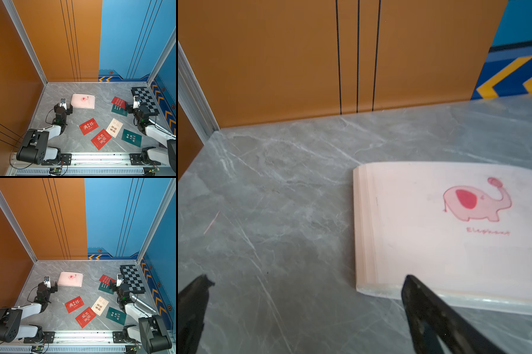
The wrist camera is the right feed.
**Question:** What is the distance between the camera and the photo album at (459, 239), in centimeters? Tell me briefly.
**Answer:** The photo album at (459, 239) is at a depth of 22.0 centimeters.

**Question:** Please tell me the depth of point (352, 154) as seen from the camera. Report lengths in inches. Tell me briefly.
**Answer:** The estimated depth of point (352, 154) from the camera is 13.5 inches.

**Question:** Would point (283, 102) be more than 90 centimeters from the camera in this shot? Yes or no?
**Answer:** no

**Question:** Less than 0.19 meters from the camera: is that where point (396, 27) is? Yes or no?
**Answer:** no

